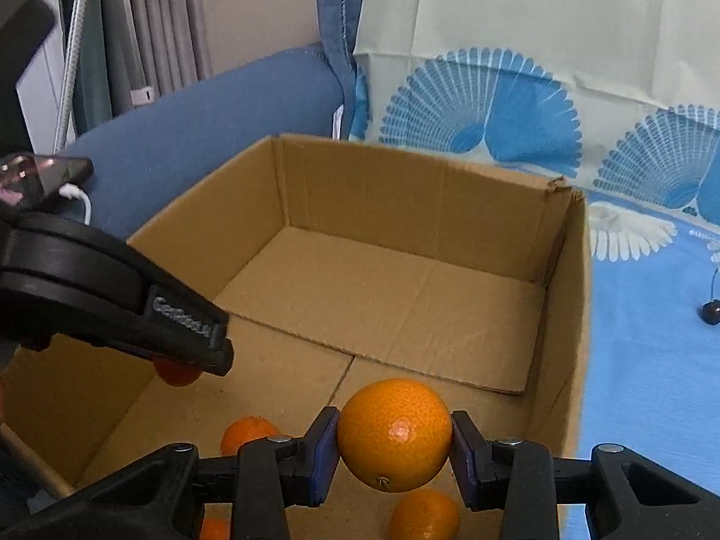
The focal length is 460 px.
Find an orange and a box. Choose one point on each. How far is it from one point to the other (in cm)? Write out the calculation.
Orange: at (394, 425), depth ≈ 11.8 cm
Box: at (357, 266), depth ≈ 40.8 cm
Difference across the image ≈ 8.0 cm
Depth difference = 40.8 - 11.8 = 29.0 cm
Straight-line distance = sqrt(difference across the image^2 + depth difference^2) = sqrt(8.0^2 + 29.0^2) = 30.1 cm
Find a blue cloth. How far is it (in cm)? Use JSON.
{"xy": [147, 156], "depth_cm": 33.8}
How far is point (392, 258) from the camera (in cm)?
41.6
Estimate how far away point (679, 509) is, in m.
0.060
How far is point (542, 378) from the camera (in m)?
0.284
